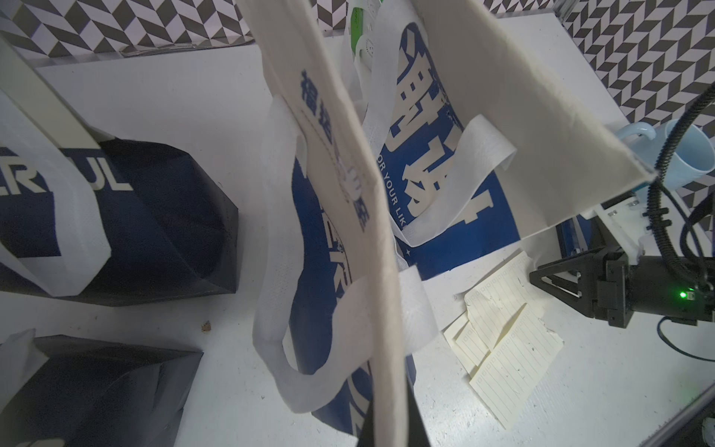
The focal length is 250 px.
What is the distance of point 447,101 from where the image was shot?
6.22 inches

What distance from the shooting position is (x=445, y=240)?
19.2cm

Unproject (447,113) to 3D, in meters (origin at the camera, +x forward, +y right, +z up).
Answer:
(0.165, 0.045, 0.078)

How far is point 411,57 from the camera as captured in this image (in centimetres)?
16.5

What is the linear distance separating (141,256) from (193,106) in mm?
285

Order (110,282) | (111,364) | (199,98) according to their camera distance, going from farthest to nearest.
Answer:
(199,98) → (110,282) → (111,364)

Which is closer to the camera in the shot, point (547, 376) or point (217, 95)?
point (547, 376)

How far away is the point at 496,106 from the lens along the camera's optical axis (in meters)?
0.116

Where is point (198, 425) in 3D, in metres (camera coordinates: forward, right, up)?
(0.245, -0.179, -0.170)

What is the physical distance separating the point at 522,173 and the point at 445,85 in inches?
2.73

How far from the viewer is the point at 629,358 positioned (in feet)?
1.143

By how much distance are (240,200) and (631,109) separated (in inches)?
30.83

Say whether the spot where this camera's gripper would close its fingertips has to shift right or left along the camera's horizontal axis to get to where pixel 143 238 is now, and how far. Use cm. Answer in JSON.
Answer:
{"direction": "left", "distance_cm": 15.8}

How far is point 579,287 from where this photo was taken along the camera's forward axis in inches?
11.36

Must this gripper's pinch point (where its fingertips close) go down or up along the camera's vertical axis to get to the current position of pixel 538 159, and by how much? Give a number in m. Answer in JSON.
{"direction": "up", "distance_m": 0.084}

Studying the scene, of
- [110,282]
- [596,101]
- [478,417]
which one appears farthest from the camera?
[596,101]

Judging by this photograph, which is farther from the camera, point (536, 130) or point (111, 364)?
point (111, 364)

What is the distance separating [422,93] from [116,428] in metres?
0.268

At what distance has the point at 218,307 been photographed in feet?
0.916

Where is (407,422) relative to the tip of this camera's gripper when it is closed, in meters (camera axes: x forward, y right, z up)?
(-0.031, 0.007, 0.007)

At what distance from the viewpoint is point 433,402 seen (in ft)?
0.944

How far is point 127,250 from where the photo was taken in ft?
0.545

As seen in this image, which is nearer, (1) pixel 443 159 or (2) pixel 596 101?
(1) pixel 443 159

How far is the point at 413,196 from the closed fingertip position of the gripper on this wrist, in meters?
0.142

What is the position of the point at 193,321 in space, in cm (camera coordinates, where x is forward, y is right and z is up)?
(27.1, -20.2, -8.3)

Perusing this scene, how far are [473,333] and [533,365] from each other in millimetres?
87

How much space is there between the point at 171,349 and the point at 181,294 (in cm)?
6.0
